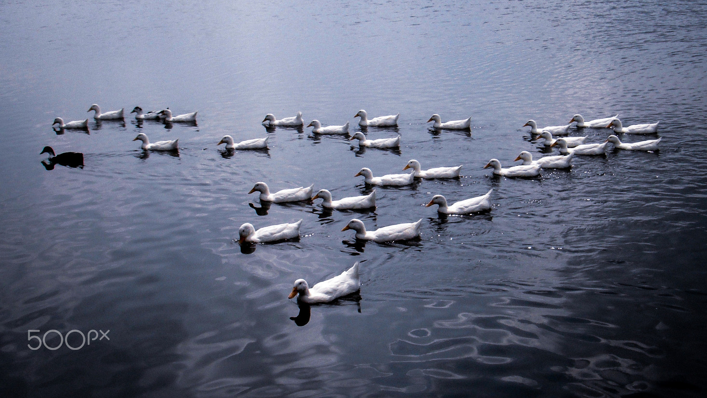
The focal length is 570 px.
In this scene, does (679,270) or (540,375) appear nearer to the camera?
(540,375)

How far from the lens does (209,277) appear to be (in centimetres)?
1284

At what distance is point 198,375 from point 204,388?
408mm

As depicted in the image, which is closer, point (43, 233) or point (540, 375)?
point (540, 375)

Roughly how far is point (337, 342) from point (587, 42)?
1351 inches

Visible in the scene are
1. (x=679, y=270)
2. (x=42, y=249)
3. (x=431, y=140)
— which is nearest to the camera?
(x=679, y=270)

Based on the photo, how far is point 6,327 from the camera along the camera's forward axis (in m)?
11.1

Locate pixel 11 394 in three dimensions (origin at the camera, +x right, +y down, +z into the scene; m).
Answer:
(-5.58, 3.18, 9.30)

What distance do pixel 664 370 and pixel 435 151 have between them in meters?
13.4

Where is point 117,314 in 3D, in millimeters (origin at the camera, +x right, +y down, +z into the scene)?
(-4740, 2323, 11469)

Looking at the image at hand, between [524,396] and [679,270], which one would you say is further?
[679,270]

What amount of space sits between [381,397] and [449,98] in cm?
2246

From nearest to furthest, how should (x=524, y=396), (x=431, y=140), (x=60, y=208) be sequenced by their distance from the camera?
(x=524, y=396) < (x=60, y=208) < (x=431, y=140)

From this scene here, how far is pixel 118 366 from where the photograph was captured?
990 cm

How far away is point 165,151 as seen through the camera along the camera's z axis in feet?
76.8

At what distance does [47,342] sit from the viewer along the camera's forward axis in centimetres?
1068

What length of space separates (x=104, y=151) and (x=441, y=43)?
28202 millimetres

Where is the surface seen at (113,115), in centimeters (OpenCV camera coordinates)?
(-1206, -421, 2866)

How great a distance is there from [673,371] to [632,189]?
8.08 metres

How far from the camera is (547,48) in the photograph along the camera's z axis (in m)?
37.8

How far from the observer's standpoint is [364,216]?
15859mm

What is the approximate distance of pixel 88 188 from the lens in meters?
19.2

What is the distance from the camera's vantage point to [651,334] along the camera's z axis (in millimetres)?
9797
